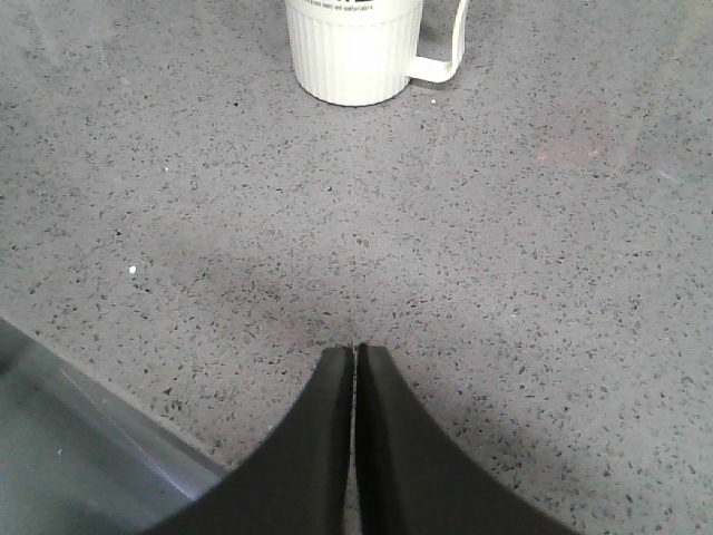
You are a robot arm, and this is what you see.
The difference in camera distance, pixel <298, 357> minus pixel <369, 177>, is -6.5 centimeters.
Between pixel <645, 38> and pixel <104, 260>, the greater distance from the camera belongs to pixel <645, 38>.
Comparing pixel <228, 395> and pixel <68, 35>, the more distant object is pixel <68, 35>.
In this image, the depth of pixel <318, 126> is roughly 31.9 centimeters.
